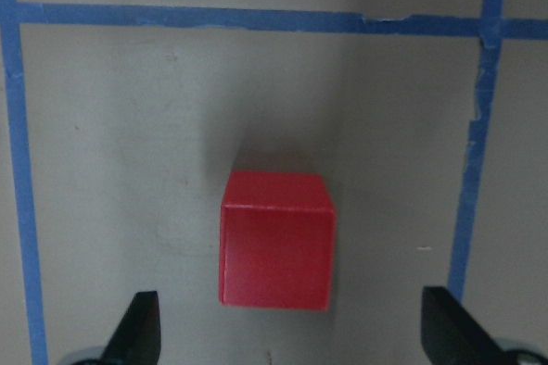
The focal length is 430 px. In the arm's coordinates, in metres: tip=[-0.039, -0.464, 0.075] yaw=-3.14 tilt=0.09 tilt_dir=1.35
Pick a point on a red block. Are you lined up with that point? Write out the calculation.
Red block: at (276, 214)
Where the gripper would land: (284, 268)
Offset right in the picture ≈ -0.003 m
Offset up in the picture ≈ 0.024 m
Picture right, in the arm's axes = (cos(yaw), sin(yaw)) = (cos(-3.14), sin(-3.14)) = (-1.000, -0.002)
Picture up, in the arm's axes = (-sin(yaw), cos(yaw)) = (0.002, -1.000)
Move = offset right × picture right + offset up × picture up = -0.003 × (-1.000, -0.002) + 0.024 × (0.002, -1.000) = (0.003, -0.024) m
New position = tip + move = (-0.039, -0.464) + (0.003, -0.024) = (-0.036, -0.488) m
Length of the move = √(0.003² + (-0.024)²) = 0.024 m
Lined up (within 0.02 m)? 0.024 ≥ 0.02, so no
